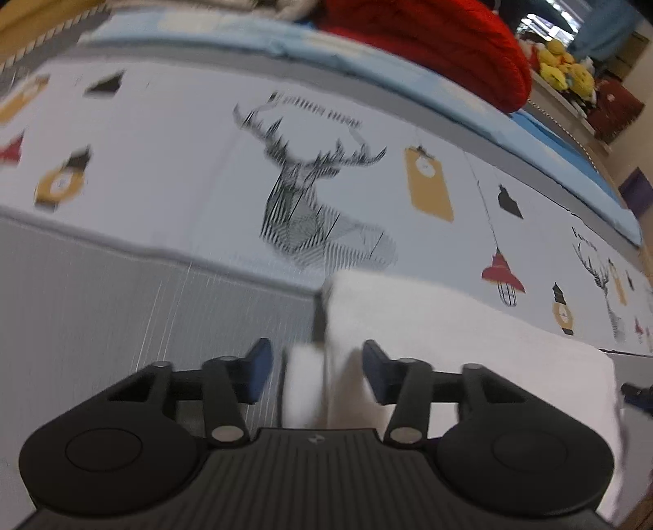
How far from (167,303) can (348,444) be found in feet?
0.571

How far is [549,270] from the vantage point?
1.164 ft

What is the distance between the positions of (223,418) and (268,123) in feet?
1.054

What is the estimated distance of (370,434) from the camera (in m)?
0.061

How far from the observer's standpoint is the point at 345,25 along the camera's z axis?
503 mm

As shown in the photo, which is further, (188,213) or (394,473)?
(188,213)

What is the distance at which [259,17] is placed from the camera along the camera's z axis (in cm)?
44.5

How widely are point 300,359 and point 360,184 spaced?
192 millimetres

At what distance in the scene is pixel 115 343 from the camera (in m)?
0.166

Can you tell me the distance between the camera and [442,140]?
422 mm

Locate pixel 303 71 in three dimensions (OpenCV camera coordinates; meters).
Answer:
(-0.023, -0.319, 0.406)

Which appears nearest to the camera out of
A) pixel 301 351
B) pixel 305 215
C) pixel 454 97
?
pixel 301 351

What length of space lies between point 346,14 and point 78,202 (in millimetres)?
626

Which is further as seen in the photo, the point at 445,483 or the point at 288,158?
the point at 288,158

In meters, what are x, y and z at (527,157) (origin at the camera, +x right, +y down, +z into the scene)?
(0.460, -0.253, 0.518)

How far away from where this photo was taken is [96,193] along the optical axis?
21.0cm

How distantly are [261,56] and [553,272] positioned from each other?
0.570 meters

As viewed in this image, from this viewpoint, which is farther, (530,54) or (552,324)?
(530,54)

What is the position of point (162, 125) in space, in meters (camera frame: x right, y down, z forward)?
(-0.168, -0.159, 0.269)

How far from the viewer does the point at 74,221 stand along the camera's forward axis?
192 millimetres

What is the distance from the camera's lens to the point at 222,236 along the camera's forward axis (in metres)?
0.228

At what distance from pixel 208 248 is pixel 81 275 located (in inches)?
4.15

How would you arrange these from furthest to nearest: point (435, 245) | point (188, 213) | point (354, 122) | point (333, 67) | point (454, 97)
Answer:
point (454, 97) → point (333, 67) → point (354, 122) → point (435, 245) → point (188, 213)
